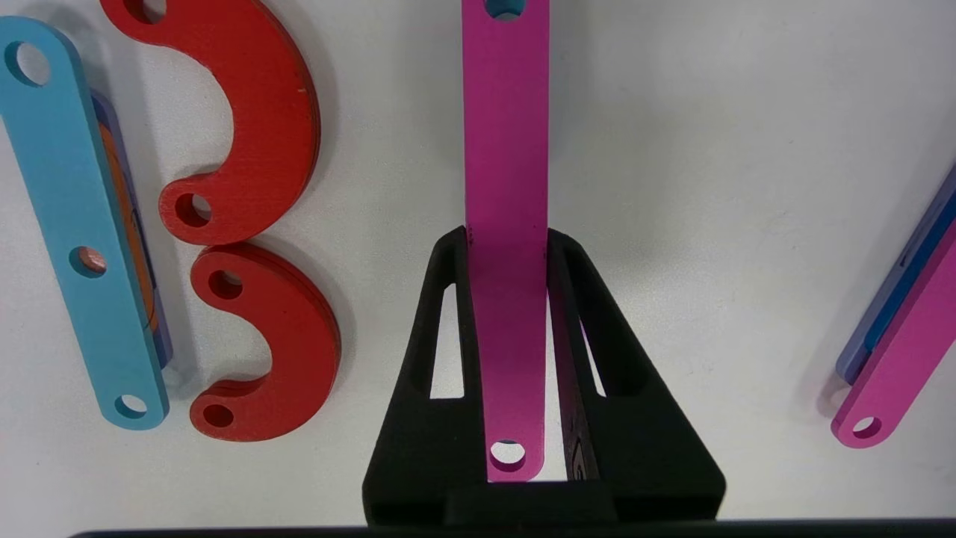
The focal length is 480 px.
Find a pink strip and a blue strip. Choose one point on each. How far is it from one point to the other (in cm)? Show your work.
Pink strip: pixel (505, 224), depth ≈ 11.4 cm
Blue strip: pixel (75, 224), depth ≈ 12.7 cm
Offset across the image ≈ 11.4 cm
Depth offset = 12.7 - 11.4 = 1.3 cm
Straight-line distance = sqrt(offset across the image^2 + depth offset^2) = sqrt(11.4^2 + 1.3^2) = 11.5 cm
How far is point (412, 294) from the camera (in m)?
0.151
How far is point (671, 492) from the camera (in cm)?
6.5
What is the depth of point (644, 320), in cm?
15.7
